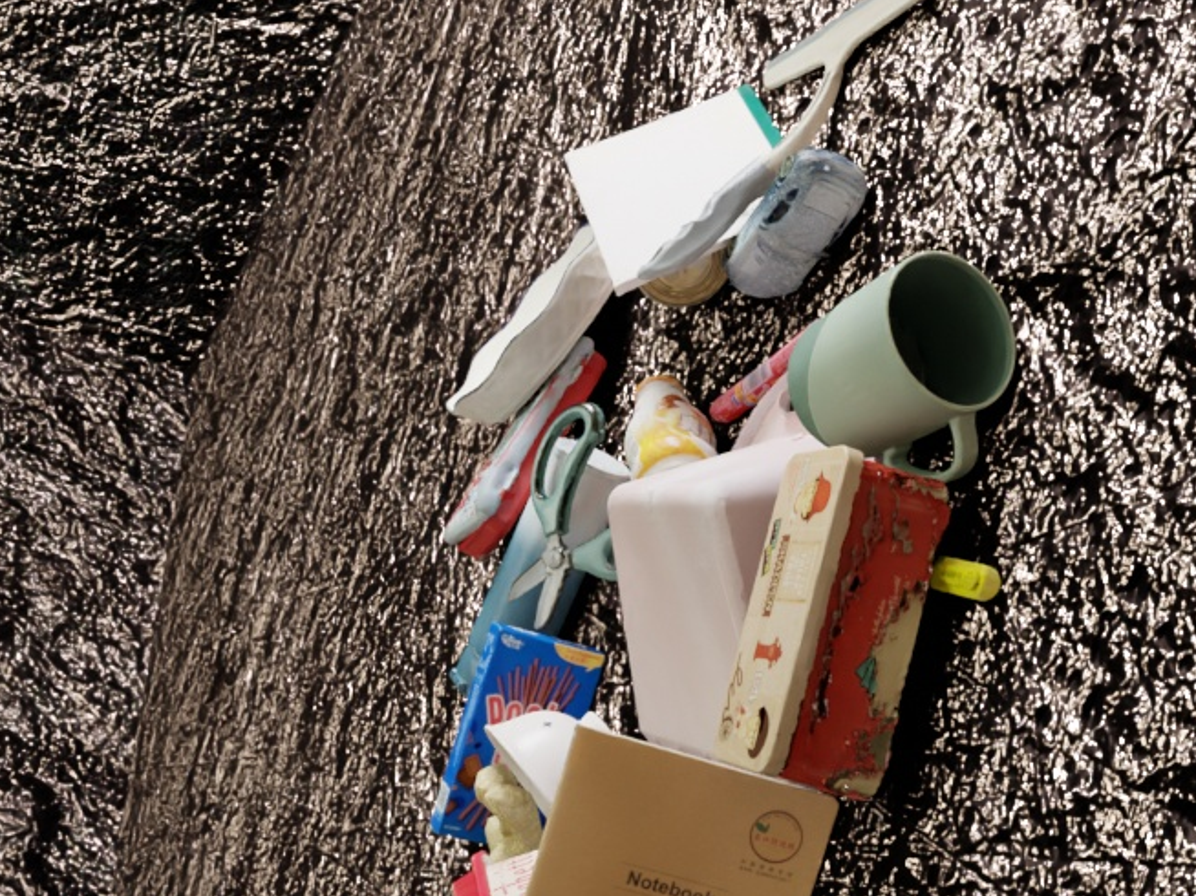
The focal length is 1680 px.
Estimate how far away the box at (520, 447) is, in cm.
134.2
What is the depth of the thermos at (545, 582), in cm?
129.4
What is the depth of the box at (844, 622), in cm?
85.7
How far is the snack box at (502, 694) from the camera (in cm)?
122.2
